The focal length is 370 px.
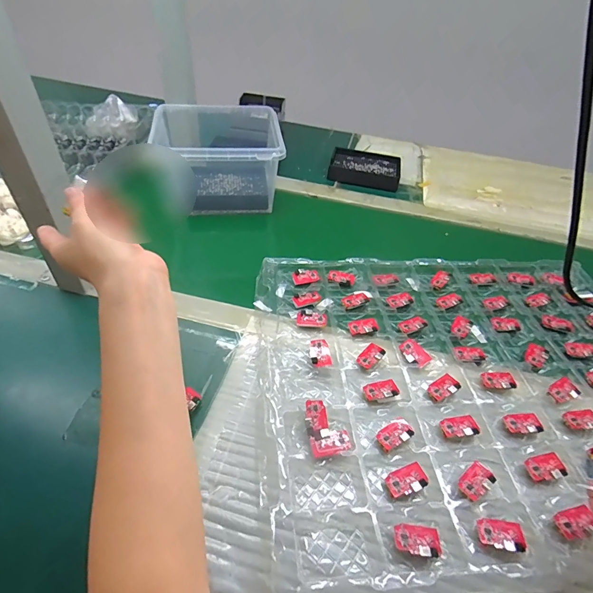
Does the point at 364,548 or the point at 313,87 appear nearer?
the point at 364,548

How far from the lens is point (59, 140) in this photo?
2.281 ft

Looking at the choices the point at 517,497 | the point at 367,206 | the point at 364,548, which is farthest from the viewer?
the point at 367,206

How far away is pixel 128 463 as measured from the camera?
0.744 feet

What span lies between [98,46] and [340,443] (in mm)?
1469

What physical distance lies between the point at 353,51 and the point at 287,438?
1029 millimetres

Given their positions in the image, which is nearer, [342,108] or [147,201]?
[147,201]

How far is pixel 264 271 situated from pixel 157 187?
24.9 centimetres

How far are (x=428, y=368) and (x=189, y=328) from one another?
0.919 feet

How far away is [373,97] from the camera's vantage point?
41.82 inches

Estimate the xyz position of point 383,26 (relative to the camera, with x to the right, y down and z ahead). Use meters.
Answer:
(0.210, -0.652, 0.892)

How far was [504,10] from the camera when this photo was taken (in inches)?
24.84

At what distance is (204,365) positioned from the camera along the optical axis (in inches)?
15.87

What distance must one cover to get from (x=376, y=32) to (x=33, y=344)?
41.00 inches

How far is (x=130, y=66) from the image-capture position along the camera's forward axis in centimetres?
126.0

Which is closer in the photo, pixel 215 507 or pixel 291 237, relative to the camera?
pixel 215 507

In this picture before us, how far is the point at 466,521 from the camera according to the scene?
1.006 ft

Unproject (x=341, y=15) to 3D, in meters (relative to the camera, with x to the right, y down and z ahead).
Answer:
(0.118, -0.729, 0.958)

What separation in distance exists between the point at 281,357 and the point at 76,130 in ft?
2.10

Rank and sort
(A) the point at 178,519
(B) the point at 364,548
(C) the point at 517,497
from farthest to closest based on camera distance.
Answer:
1. (C) the point at 517,497
2. (B) the point at 364,548
3. (A) the point at 178,519

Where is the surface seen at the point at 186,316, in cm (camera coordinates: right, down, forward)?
(-13.4, 2.5, 44.8)

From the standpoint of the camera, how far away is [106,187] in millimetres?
561

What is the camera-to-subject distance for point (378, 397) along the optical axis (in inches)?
15.00
